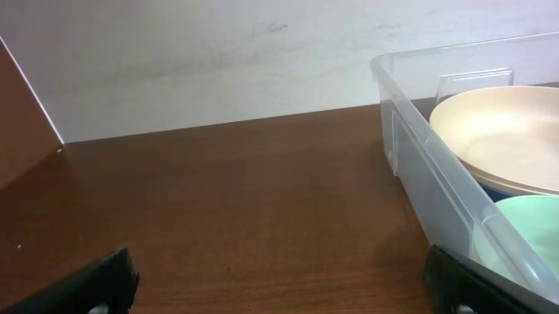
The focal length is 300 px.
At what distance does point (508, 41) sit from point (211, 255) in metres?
0.45

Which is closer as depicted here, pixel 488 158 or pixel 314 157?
pixel 488 158

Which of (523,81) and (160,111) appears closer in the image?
(523,81)

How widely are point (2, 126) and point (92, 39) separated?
0.23m

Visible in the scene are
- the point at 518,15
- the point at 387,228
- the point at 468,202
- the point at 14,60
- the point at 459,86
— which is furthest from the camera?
the point at 14,60

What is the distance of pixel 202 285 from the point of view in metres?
0.30

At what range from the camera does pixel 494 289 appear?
0.07 meters

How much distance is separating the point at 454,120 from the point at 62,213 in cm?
55.3

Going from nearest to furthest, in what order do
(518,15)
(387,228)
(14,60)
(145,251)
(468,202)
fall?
(468,202)
(387,228)
(145,251)
(518,15)
(14,60)

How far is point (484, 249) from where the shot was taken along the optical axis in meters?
0.15

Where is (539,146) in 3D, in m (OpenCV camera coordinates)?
(0.306, -0.012, 0.348)

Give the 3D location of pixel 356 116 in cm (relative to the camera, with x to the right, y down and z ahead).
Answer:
(14.7, -7.8, 57.2)

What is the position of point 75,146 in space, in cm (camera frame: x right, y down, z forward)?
(-44.8, -2.3, 66.3)

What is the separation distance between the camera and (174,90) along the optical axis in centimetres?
61.3

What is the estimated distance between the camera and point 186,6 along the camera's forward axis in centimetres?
53.4

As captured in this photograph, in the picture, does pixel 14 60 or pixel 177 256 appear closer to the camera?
pixel 177 256

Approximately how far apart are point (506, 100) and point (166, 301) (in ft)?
1.48

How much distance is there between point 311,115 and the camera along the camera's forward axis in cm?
60.9

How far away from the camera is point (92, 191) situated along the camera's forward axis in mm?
487

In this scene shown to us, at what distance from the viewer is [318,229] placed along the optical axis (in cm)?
33.8

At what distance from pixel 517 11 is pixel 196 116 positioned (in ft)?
2.03

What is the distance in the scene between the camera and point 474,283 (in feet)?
0.23

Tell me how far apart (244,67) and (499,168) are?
442mm
